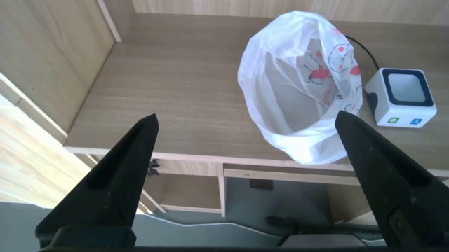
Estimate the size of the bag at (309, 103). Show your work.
Actual span ≈ 31.7 cm
Opposite edges: (278, 16), (330, 162)
Span in pixels = sqrt((330 - 278)^2 + (162 - 16)^2) = 155 px
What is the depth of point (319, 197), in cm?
112.0
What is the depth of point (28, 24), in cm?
36.2
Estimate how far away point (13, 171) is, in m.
0.608
